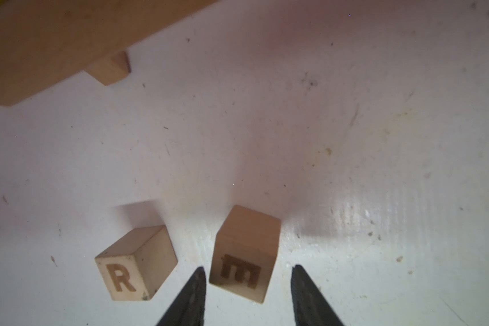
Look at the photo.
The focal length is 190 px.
Exercise: find the lateral displacement from the fingertips to the block at (247,235). 0.003 m to the left
